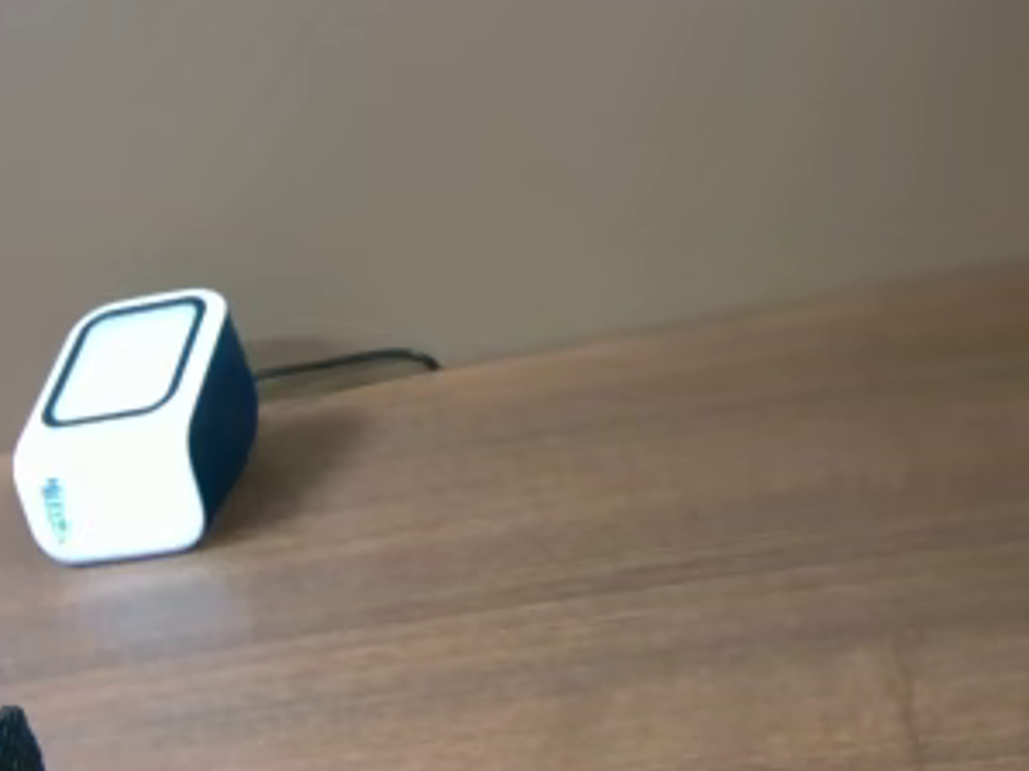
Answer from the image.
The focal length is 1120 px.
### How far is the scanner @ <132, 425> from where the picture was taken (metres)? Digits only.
0.512

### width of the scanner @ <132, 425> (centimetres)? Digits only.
11.0

